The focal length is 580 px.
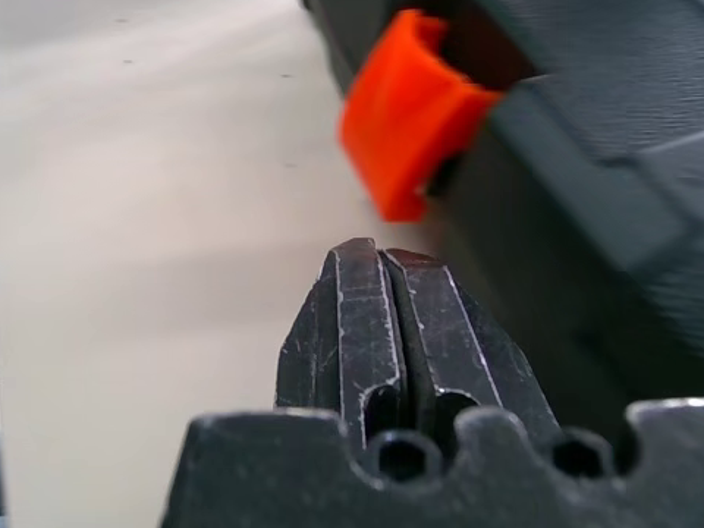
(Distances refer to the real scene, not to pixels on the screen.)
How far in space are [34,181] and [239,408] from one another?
0.09 m

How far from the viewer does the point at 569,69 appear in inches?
3.94

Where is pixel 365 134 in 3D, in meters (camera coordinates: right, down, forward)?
(0.003, -0.028, 0.125)

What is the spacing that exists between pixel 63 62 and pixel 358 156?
0.12 metres

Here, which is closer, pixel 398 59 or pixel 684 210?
pixel 684 210

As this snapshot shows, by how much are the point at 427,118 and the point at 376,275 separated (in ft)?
0.14

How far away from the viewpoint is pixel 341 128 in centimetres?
13.6

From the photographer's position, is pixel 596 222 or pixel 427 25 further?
pixel 427 25

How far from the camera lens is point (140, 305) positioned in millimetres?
141

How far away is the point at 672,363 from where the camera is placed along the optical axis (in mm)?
84

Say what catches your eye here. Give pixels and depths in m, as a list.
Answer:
- glossy orange latch (405, 118): 0.114 m

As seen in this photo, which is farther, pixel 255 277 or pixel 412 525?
pixel 255 277

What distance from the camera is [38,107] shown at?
0.18 metres

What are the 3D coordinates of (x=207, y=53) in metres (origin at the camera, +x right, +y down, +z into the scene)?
(-0.049, -0.071, 0.194)

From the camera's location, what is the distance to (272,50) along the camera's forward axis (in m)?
0.20

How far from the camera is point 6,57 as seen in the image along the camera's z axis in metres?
0.19

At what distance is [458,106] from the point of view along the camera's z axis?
0.349ft

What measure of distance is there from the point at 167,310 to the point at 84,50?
110 mm
